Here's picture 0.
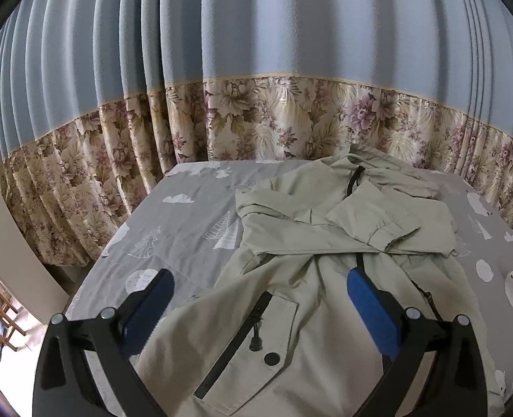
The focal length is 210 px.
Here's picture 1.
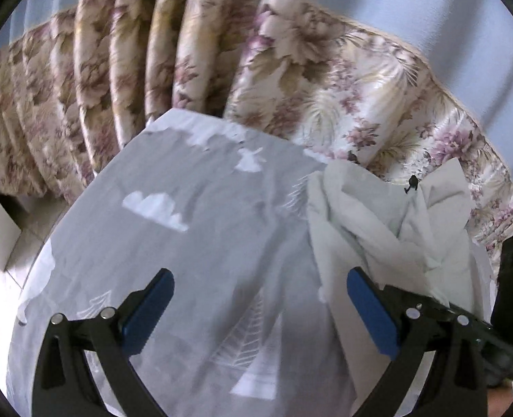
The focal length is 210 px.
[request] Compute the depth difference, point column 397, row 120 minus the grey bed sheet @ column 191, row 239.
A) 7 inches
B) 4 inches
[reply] B
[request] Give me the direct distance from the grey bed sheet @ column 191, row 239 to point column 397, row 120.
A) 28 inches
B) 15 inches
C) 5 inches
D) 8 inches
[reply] B
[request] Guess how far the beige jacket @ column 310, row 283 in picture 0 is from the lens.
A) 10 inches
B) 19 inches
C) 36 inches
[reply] A
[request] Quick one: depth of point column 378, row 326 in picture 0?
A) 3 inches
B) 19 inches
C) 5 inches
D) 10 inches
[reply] A
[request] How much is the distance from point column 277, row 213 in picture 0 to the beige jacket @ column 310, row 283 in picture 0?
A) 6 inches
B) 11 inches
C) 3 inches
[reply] A
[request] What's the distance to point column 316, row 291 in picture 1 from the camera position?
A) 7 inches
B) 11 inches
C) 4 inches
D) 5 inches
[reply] A
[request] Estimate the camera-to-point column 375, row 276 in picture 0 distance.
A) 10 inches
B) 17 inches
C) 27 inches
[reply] A
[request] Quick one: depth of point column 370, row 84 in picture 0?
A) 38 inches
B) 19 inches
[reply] B
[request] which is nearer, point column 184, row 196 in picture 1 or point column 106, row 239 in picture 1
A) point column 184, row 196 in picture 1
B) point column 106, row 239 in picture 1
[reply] B
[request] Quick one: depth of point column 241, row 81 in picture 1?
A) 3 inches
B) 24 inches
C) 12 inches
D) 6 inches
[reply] C
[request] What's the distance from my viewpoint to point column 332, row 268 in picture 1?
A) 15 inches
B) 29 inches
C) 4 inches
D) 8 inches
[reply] D
